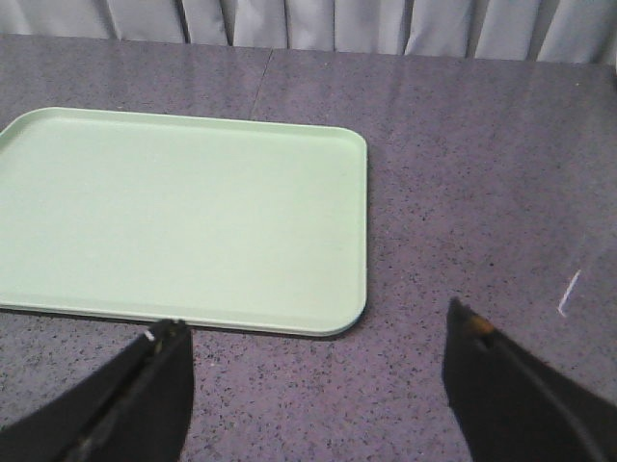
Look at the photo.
Measured against the claw, the tray at (206, 221) lies left.
Along the gripper's pointing direction, the tray at (206, 221) lies ahead of the fingertips by 28.6 centimeters.
